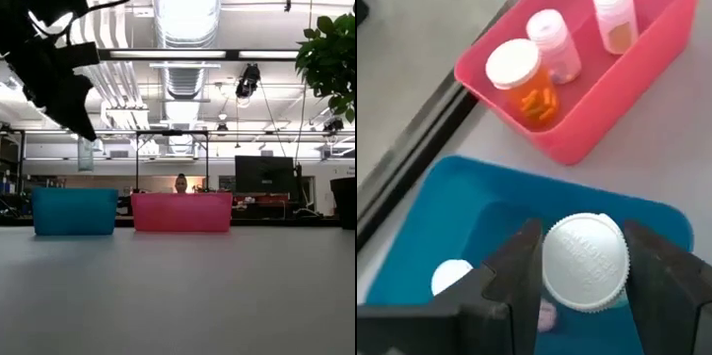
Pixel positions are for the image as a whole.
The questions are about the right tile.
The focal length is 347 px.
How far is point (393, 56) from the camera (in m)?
1.860
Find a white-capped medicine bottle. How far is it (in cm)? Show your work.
Position in the image: (586, 261)
Endpoints: (585, 213), (585, 312)
Apparent size = 312 - 213 = 99 px
Real size ≈ 2.6 cm
Depth = focal length * real size / apparent size = 347 * 2.6 / 99 = 9.1 cm
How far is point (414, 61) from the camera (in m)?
1.783
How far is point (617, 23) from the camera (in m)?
0.290
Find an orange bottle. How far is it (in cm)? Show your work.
Position in the image: (519, 74)
Endpoints: (505, 94), (548, 73)
Apparent size = sqrt((548 - 505)^2 + (94 - 73)^2) = 48 px
Real size ≈ 3.9 cm
Depth = focal length * real size / apparent size = 347 * 3.9 / 48 = 28.2 cm
